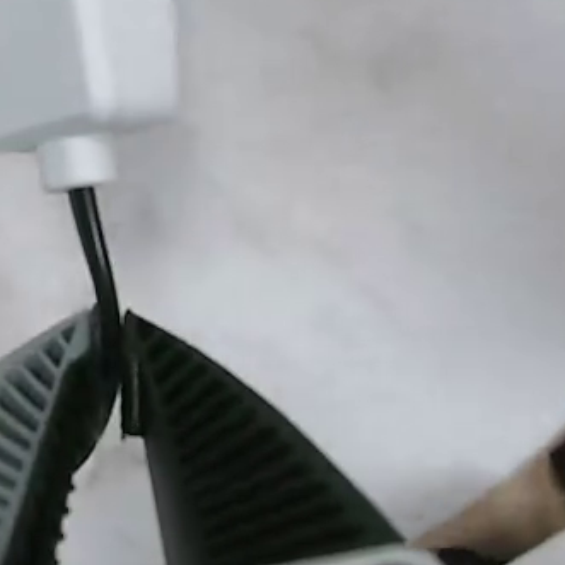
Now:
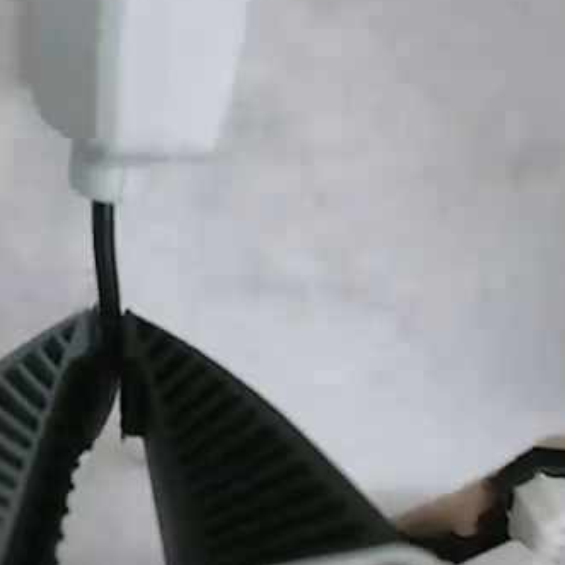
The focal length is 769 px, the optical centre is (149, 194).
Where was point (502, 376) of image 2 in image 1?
[492, 321]
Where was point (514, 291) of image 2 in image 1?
[448, 211]
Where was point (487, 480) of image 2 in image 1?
[551, 470]
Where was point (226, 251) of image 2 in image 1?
[121, 203]
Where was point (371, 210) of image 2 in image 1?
[243, 140]
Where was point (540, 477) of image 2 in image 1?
out of view
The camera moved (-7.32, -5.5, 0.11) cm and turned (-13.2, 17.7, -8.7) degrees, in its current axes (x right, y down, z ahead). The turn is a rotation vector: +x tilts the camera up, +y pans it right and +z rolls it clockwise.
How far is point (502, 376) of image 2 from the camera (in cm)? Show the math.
Same point in image 1: (492, 321)
Lens distortion: small
Corrected for the turn = (492, 321) rotated by (13.2, -17.7, 8.7) degrees = (224, 168)
Disparity in x = 224 - 502 = -278 px
Pixels from centre = 224 - 149 = 75 px
Depth = (focal length * move right - pixels from centre * move ahead) / disparity = (769 * (-7.32) - 75 * 0.11) / (-278) = (-5629.08 - 8.25) / (-278) = -5637.33 / (-278) = 20.3 cm
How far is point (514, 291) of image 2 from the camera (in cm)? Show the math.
Same point in image 1: (448, 211)
Lens distortion: small
Corrected for the turn = (448, 211) rotated by (13.2, -17.7, 8.7) degrees = (207, 61)
Disparity in x = 207 - 514 = -307 px
Pixels from centre = 207 - 149 = 58 px
Depth = (focal length * move right - pixels from centre * move ahead) / disparity = (769 * (-7.32) - 58 * 0.11) / (-307) = (-5629.08 - 6.38) / (-307) = -5635.46 / (-307) = 18.4 cm
